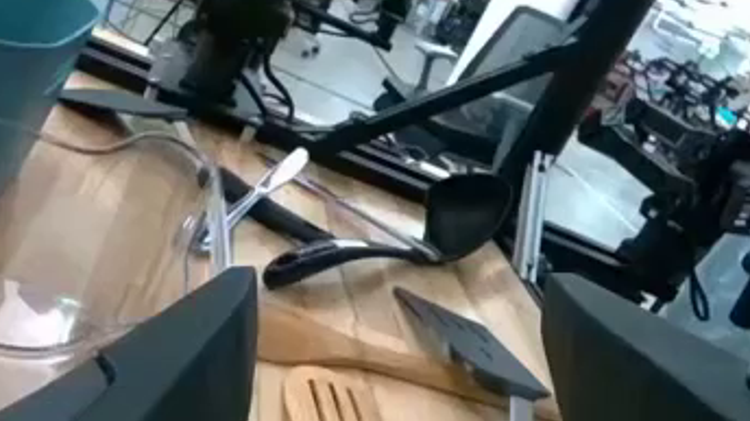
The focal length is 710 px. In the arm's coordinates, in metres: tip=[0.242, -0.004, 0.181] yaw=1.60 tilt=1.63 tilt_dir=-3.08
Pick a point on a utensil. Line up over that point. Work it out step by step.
Utensil: pixel (332, 415)
Where the gripper would land: below the image
Error right in the image ≈ 0.055 m
Error up in the image ≈ 0.226 m
Image right, in the arm's axes = (cos(yaw), sin(yaw)) = (cos(1.60), sin(1.60)) = (-0.029, 1.000)
Image up, in the arm's axes = (-sin(yaw), cos(yaw)) = (-1.000, -0.029)
Move = error right × image right + error up × image up = 0.055 × (-0.029, 1.000) + 0.226 × (-1.000, -0.029) = (-0.228, 0.048) m
Target = tip + move = (0.242, -0.004) + (-0.228, 0.048) = (0.014, 0.044) m
Length of the move = √((-0.228)² + 0.048²) = 0.233 m
Lined up before the move (within 0.02 m)? 0.233 ≥ 0.02, so no
